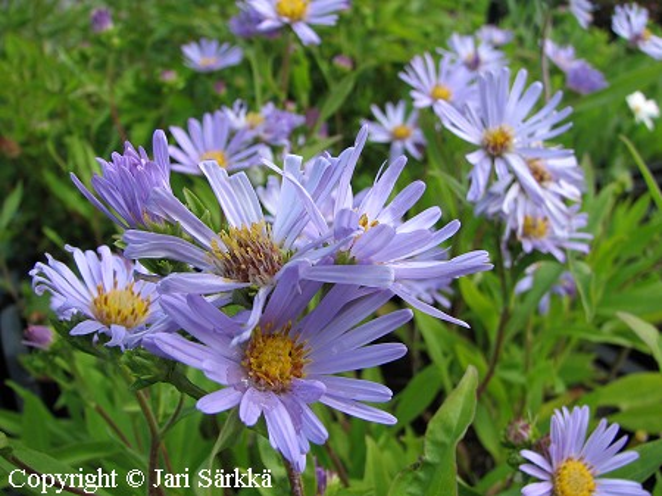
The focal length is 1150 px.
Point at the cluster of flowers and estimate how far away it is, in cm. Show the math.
Position in the image: (261, 280)
Edges: (40, 262), (490, 267)
Apparent size = √((490 - 40)² + (267 - 262)²) = 450 px
Actual size ≈ 7.0 cm
Depth = focal length × actual size / apparent size = 1150 × 7.0 / 450 = 17.9 cm
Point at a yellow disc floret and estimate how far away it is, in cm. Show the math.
Position in the image: (247, 253)
Edges: (212, 245), (284, 262)
Apparent size = √((284 - 212)² + (262 - 245)²) = 74 px
Actual size ≈ 1.2 cm
Depth = focal length × actual size / apparent size = 1150 × 1.2 / 74 = 18.6 cm
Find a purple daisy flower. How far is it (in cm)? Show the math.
Position in the image: (292, 359)
Edges: (165, 353), (403, 353)
Apparent size = 403 - 165 = 238 px
Actual size ≈ 3.7 cm
Depth = focal length × actual size / apparent size = 1150 × 3.7 / 238 = 17.9 cm
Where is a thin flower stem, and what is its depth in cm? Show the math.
Position in the image: (500, 324)
Edges: (478, 398), (497, 236)
Apparent size = √((497 - 478)² + (398 - 236)²) = 163 px
Actual size ≈ 4.4 cm
Depth = focal length × actual size / apparent size = 1150 × 4.4 / 163 = 31.0 cm
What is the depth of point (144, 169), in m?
0.18
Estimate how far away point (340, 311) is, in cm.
18.3
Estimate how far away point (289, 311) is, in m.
0.18
